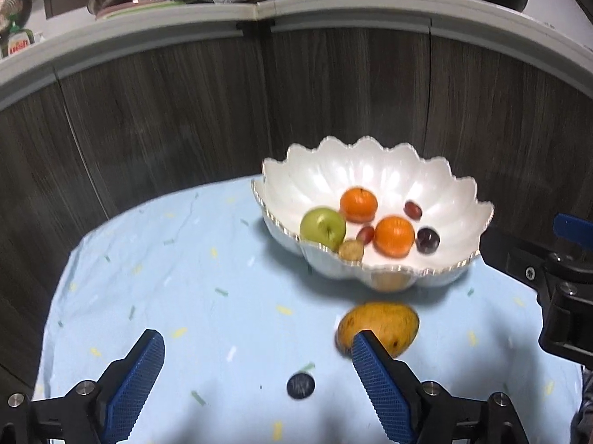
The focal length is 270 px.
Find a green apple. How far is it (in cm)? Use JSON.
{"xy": [322, 225], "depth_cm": 26.3}
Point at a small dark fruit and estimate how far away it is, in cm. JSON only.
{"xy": [300, 386], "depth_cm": 18.6}
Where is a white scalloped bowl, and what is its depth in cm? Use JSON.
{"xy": [354, 166], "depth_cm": 37.8}
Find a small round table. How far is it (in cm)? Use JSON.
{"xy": [171, 277], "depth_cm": 29.6}
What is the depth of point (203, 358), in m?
0.221
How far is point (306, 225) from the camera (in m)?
0.268
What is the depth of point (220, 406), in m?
0.187
